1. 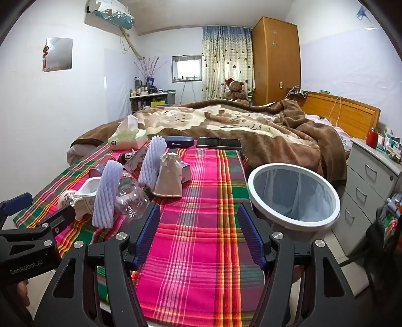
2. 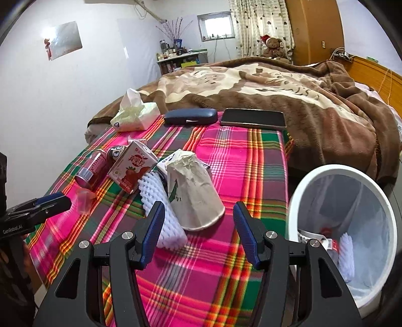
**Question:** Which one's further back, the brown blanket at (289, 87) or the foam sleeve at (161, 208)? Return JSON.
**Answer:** {"estimate": "brown blanket"}

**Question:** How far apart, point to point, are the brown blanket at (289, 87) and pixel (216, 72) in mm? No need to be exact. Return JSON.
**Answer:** {"estimate_mm": 716}

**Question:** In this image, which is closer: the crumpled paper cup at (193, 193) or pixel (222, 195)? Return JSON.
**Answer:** {"estimate": "crumpled paper cup at (193, 193)"}

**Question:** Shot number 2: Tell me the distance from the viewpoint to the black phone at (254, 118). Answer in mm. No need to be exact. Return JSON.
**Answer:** {"estimate_mm": 345}

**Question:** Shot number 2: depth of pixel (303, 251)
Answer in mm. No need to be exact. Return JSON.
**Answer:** {"estimate_mm": 62}

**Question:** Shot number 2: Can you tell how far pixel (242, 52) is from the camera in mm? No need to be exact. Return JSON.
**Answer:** {"estimate_mm": 1886}

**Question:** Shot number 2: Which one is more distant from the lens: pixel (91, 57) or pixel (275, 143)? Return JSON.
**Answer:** {"estimate": "pixel (91, 57)"}

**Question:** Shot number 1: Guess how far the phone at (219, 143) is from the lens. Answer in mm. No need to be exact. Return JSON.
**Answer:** {"estimate_mm": 545}

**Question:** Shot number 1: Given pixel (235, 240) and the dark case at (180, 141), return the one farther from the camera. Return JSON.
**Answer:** {"estimate": "dark case at (180, 141)"}

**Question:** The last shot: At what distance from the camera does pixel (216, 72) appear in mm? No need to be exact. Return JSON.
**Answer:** {"estimate_mm": 1145}

